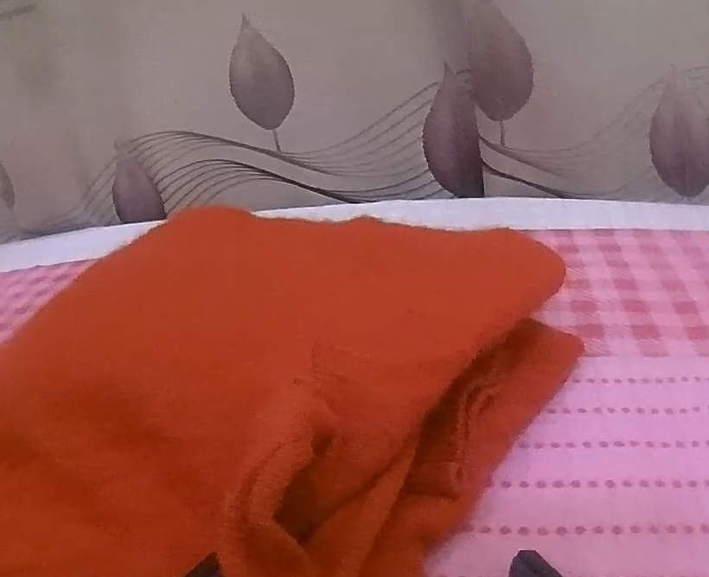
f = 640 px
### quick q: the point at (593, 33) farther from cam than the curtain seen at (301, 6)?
No

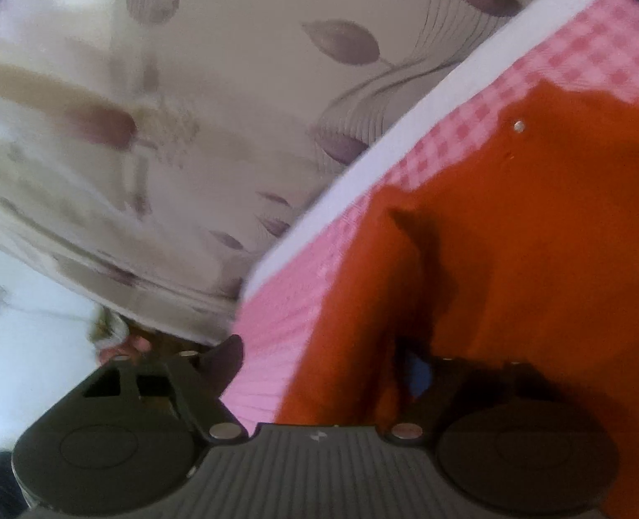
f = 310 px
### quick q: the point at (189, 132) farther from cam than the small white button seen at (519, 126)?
Yes

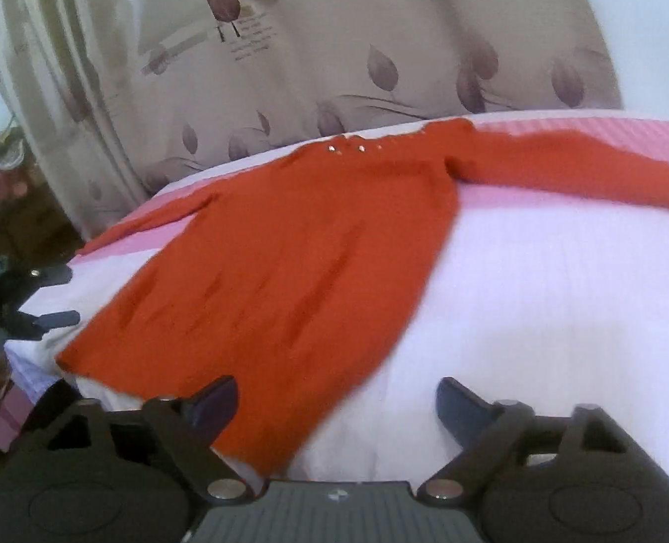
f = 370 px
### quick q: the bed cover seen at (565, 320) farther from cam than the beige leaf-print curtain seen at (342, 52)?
No

